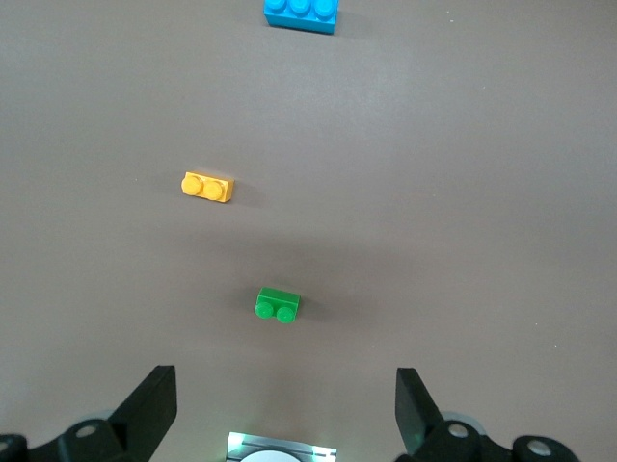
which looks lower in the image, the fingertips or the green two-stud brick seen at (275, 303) The fingertips are lower in the image.
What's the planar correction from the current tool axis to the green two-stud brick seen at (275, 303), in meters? Move 0.045 m to the left and 0.076 m down.
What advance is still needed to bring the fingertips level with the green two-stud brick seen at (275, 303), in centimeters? 39.5 cm from the fingertips.
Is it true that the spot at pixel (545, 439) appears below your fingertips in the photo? Yes.
